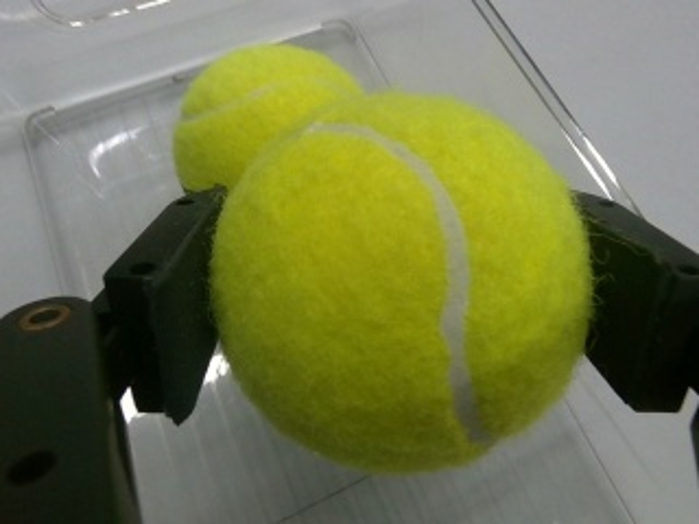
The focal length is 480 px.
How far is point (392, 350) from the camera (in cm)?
7.1
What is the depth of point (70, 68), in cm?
20.9
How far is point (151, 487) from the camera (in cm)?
15.1
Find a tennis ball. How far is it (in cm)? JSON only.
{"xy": [400, 280], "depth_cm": 7.1}
